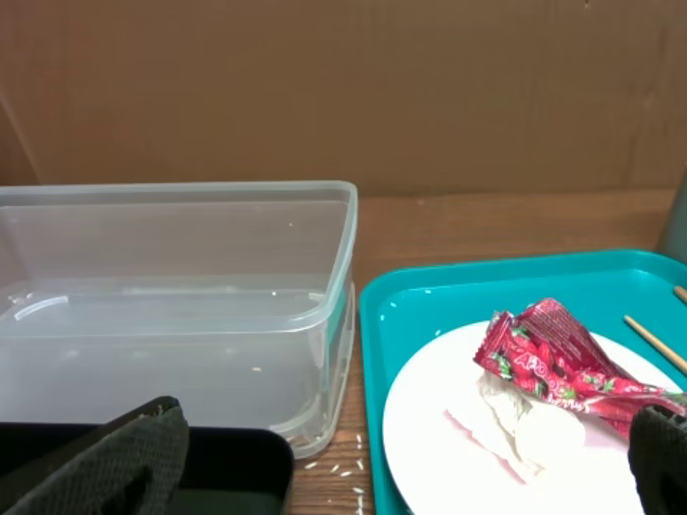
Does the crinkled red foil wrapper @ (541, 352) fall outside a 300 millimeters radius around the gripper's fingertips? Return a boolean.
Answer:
false
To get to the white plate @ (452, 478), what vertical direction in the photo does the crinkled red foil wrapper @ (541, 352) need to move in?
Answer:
down
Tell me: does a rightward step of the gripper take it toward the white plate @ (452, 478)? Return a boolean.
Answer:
true
